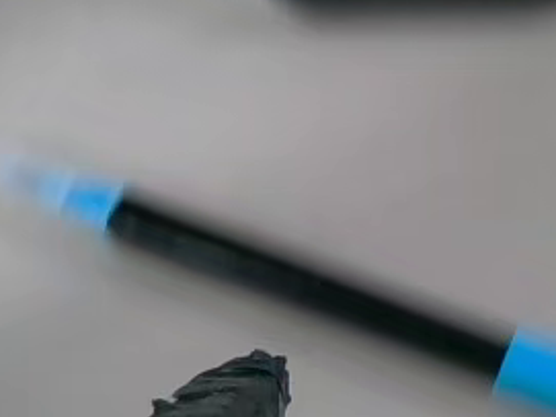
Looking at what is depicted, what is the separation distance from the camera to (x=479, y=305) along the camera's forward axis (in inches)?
5.91

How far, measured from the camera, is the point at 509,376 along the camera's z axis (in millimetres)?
139

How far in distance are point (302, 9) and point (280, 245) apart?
0.06 meters

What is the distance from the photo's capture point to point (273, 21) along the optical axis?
0.634 ft

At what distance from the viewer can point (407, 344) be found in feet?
0.48

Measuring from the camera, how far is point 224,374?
0.311 feet

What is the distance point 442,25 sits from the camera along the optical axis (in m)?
0.18

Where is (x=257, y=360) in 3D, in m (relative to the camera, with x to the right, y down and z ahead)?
(-0.002, 0.019, 0.100)

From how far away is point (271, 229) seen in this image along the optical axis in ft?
0.55

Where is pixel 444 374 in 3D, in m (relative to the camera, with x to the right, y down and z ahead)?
(0.030, 0.030, 0.142)

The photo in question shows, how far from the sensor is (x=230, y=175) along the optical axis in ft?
0.57
